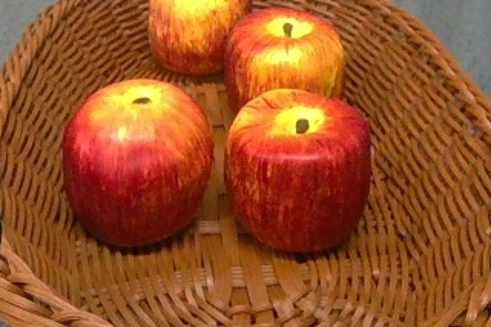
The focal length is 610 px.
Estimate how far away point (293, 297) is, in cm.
25.3
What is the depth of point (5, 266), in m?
0.199
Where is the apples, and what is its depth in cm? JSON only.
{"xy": [298, 165], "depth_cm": 24.8}
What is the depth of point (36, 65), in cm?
33.4
